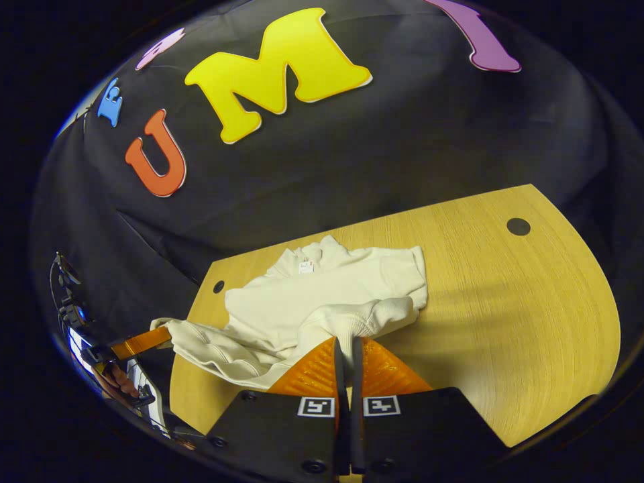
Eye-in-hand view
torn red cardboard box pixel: No torn red cardboard box visible.
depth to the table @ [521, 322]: 7.8 inches.
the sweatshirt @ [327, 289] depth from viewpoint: 16.9 inches.
